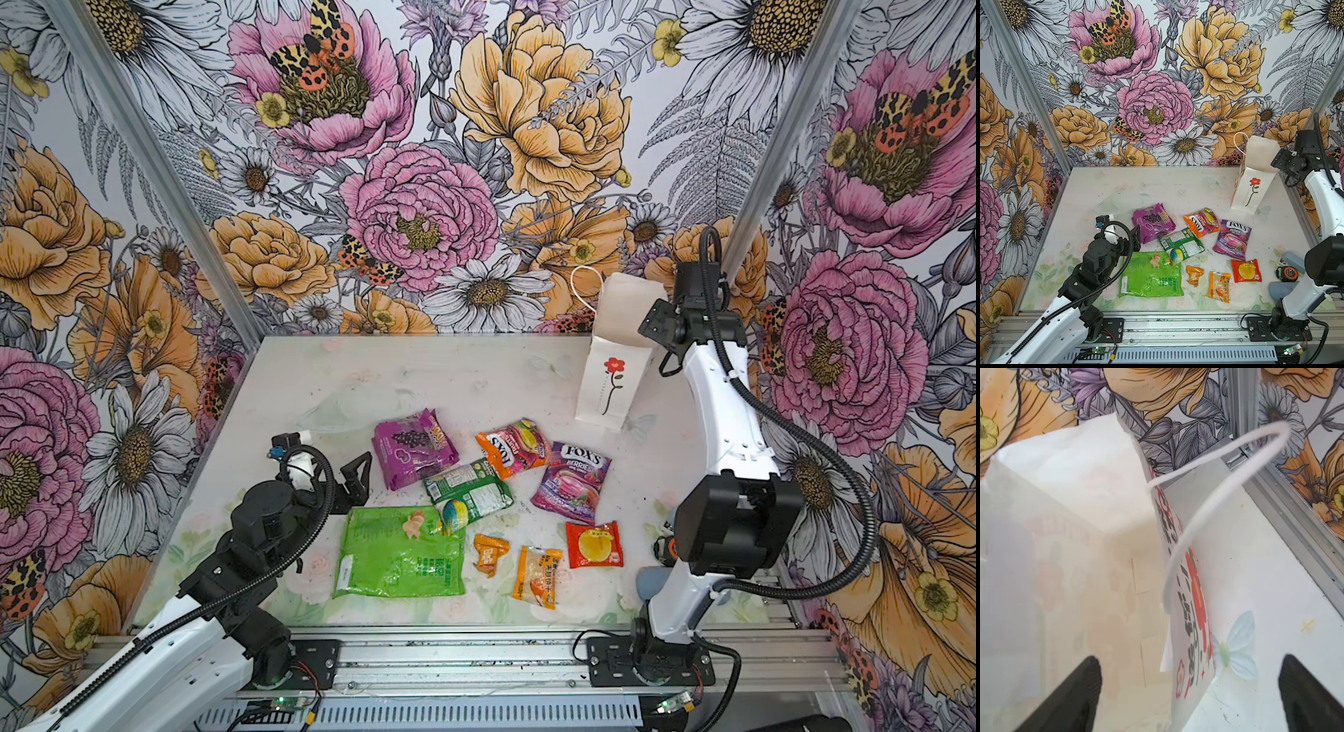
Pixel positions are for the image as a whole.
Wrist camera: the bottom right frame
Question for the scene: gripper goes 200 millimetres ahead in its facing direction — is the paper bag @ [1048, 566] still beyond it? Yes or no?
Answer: No.
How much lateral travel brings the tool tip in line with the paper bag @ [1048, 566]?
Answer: Left by 130 millimetres.
